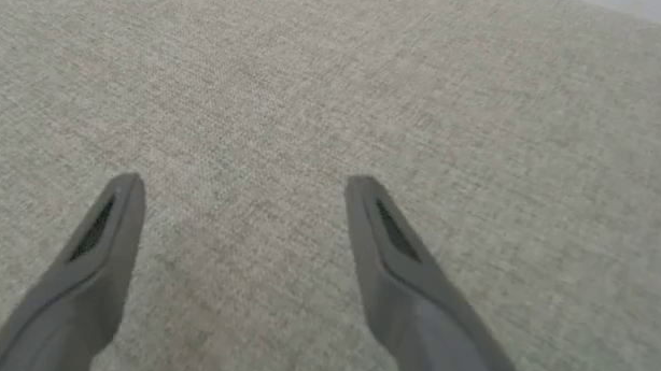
The spot at x=641, y=73 has a depth from the camera of 197 millimetres.
Going straight from the spot at x=581, y=152 to the spot at x=144, y=99 covers 136 millimetres.
From where the picture was taken, the spot at x=632, y=93 is about 190 millimetres away.
The distance of the spot at x=533, y=111 from the spot at x=641, y=73 is about 49 millimetres.
The distance between the camera and the spot at x=383, y=105 comes out to 176 millimetres.
